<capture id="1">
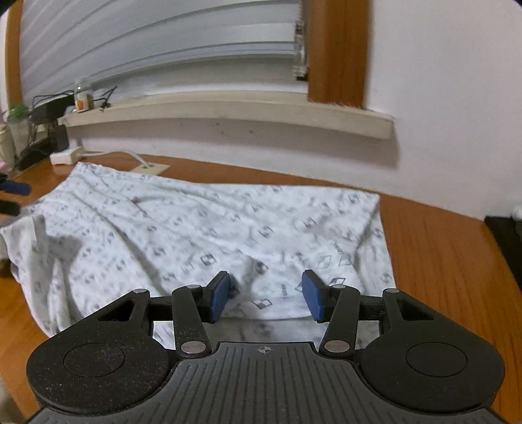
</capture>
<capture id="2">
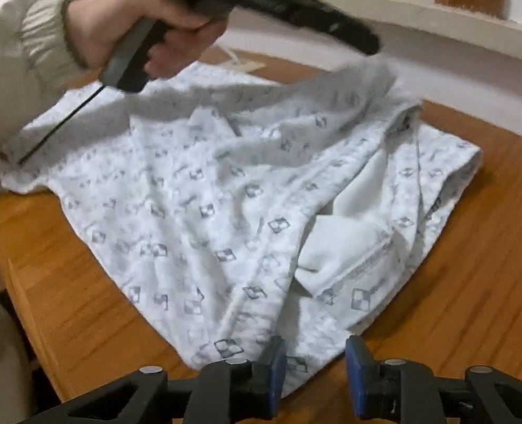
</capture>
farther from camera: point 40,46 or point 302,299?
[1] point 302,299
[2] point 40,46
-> 2
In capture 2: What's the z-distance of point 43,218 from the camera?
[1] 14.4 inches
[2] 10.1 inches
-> 2
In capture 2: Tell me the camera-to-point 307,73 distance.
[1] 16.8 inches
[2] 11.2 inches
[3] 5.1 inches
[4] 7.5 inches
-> 1
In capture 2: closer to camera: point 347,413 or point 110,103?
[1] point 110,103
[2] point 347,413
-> 2
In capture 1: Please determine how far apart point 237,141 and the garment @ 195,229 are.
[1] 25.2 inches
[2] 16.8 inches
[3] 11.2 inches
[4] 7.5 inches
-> 4
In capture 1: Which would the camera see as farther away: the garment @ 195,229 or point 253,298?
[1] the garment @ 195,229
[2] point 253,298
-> 1
